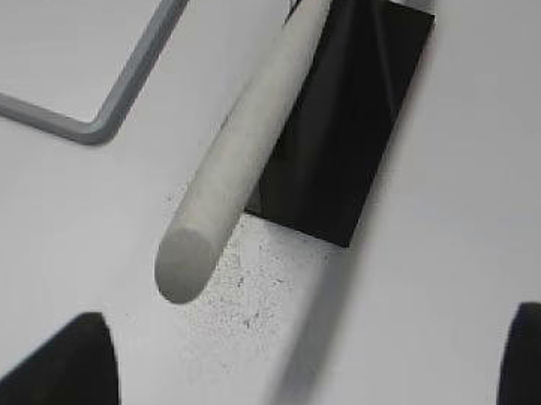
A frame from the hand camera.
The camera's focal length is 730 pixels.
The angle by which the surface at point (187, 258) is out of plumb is 36 deg.
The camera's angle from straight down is 23 deg.
